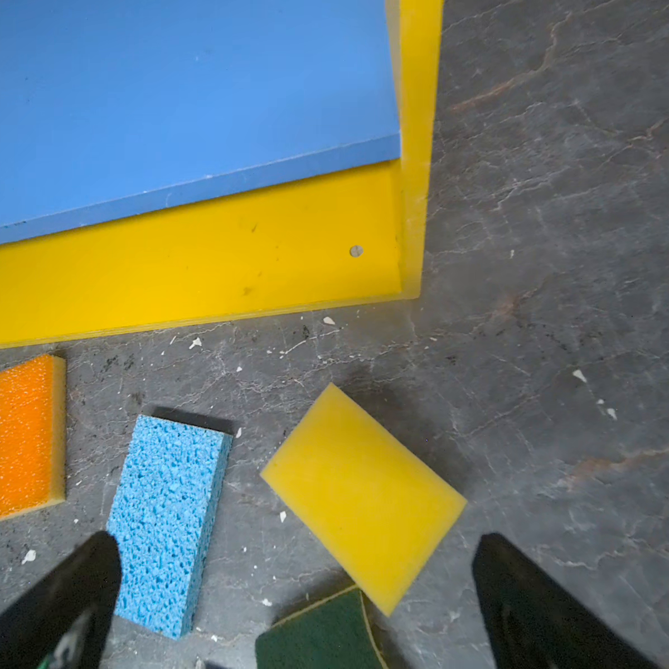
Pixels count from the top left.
Does a push to the right in the image carry the light blue sponge at (160, 523) away from or toward the yellow sponge at (379, 509)? Answer: toward
If the scourer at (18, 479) and the yellow sponge at (379, 509) swapped places, which way would the scourer have to move across the image, left or right? Answer: right
Suppose the image is mirrored across its horizontal midline. Is the scourer then right or left of centre? Answer: left
With the camera's rightward direction counted as positive, is the sideways correction the gripper needs to line up with the light blue sponge at (160, 523) negative or positive? Answer: negative
